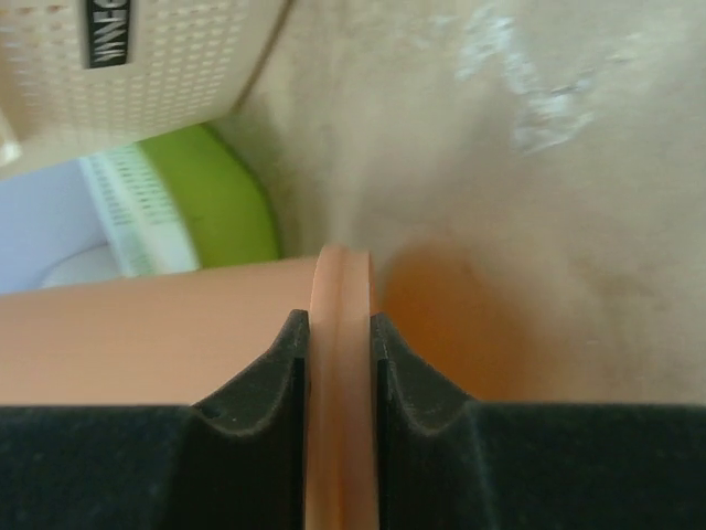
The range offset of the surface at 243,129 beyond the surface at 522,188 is 21.1 cm.
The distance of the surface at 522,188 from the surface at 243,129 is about 27.5 cm.
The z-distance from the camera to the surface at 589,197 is 16.1 cm.
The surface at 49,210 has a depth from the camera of 68.3 cm.
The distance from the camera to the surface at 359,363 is 12.5 cm.
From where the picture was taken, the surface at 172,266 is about 36.0 cm away.
